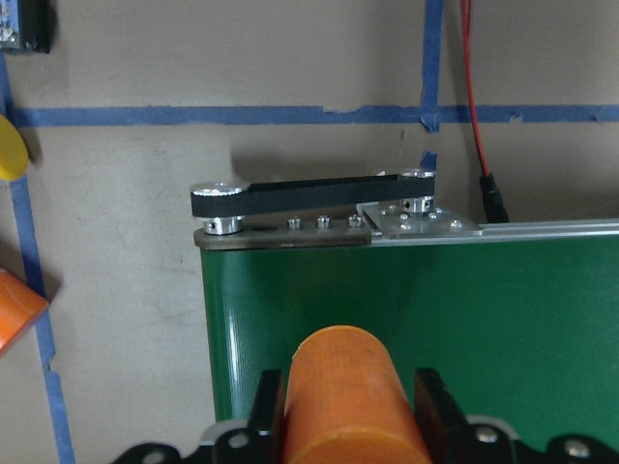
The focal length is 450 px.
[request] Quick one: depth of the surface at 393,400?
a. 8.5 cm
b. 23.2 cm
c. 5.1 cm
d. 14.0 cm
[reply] d
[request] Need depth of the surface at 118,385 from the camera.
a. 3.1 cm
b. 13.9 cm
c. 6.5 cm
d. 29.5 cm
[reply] d
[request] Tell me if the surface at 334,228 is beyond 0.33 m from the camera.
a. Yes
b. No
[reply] b
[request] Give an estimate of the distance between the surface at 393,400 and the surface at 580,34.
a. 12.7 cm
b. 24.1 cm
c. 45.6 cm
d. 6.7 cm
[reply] b
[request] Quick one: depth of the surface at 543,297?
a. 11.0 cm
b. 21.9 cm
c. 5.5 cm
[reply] b
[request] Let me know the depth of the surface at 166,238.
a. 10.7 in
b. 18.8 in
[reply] a
